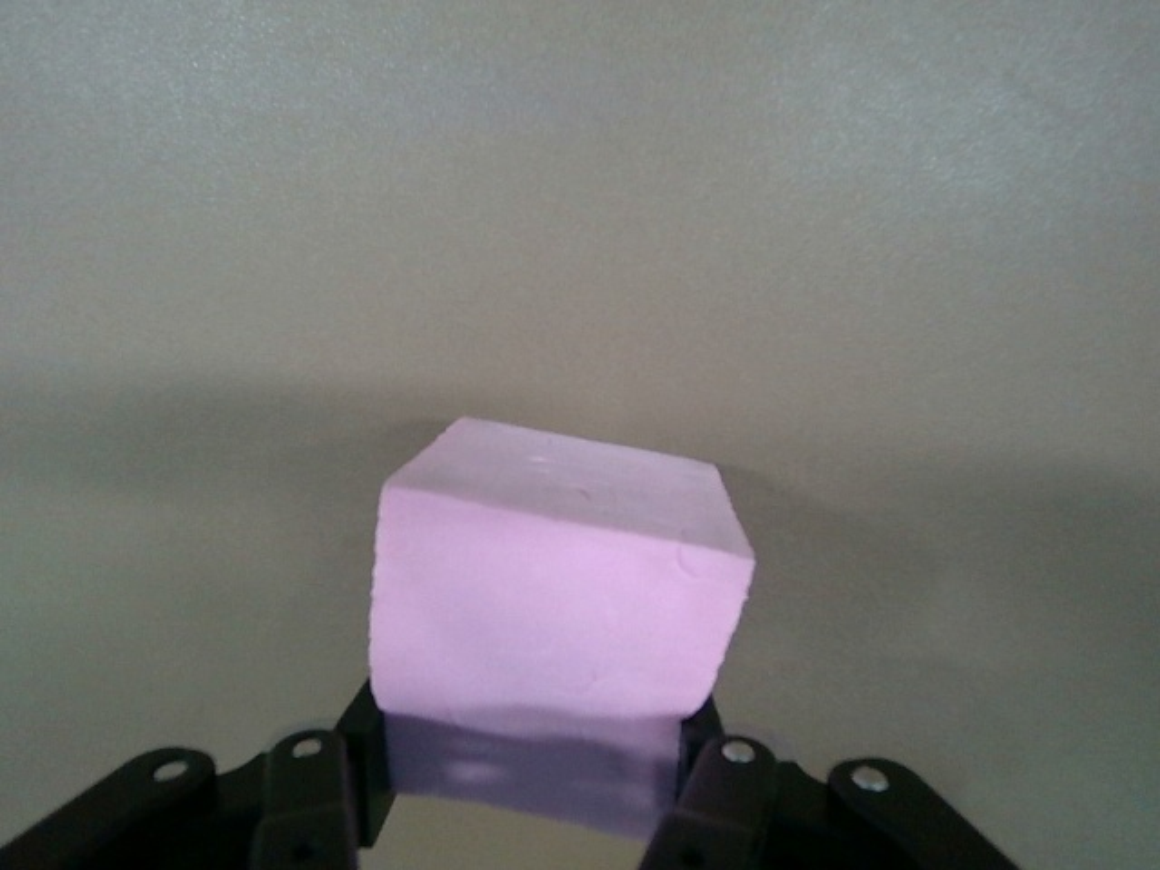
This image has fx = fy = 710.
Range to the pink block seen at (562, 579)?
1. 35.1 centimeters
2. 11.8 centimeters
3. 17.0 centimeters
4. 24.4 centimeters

2. 11.8 centimeters

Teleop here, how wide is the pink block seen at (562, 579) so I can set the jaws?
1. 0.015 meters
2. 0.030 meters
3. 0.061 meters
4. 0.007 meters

3. 0.061 meters

